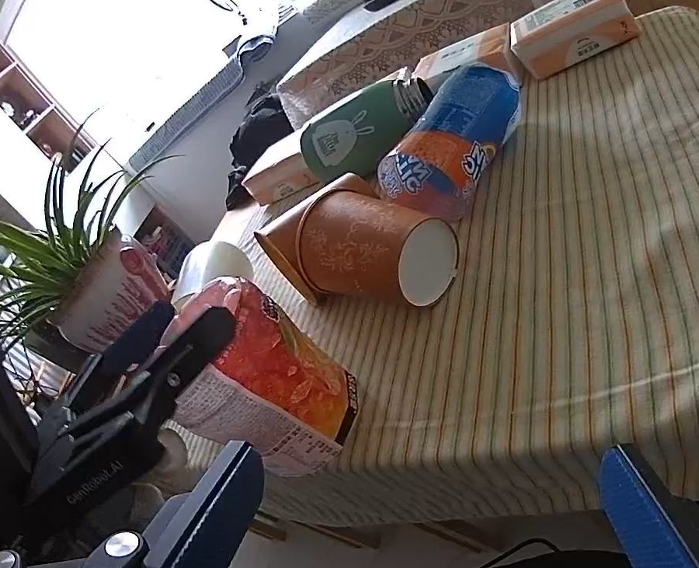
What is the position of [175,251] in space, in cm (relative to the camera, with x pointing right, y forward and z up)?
(-108.0, 283.5, 20.9)

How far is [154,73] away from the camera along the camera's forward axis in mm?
2821

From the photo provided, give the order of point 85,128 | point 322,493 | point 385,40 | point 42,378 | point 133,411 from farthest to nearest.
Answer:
1. point 85,128
2. point 42,378
3. point 385,40
4. point 322,493
5. point 133,411

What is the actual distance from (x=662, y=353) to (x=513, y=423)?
75 mm

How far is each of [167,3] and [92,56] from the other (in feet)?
2.174

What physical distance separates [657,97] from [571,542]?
78.3cm

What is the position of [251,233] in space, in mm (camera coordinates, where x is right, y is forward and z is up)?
(-121, 577, 62)

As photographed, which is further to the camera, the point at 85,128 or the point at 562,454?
the point at 85,128

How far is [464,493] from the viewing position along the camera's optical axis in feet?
0.776

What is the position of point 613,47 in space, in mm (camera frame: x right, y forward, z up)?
(227, 346, 221)

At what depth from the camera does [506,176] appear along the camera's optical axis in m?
0.323

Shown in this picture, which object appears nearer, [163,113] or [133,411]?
[133,411]

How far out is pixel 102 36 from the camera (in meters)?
2.627

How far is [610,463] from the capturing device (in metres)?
0.093

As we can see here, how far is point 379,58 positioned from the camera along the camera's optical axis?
3.644 feet

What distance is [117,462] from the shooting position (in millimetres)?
154

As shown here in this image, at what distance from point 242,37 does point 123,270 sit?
170.2cm

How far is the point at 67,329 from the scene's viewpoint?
1.761ft

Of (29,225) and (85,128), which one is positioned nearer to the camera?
(29,225)

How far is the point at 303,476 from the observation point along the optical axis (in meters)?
0.276

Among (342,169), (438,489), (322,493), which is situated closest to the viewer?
(438,489)

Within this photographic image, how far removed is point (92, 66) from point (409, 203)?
10.647 feet

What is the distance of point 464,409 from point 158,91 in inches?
131.95
